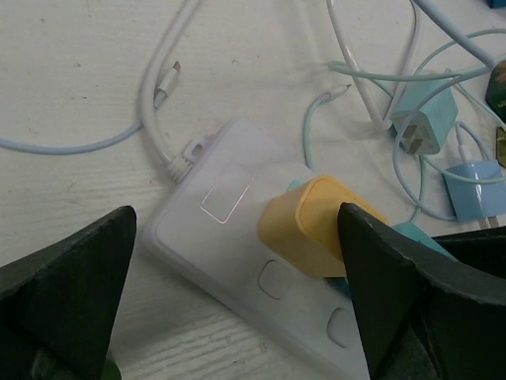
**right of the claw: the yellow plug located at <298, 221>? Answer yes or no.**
yes

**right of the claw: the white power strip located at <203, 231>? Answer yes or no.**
no

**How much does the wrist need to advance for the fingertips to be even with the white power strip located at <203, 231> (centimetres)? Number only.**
0.7

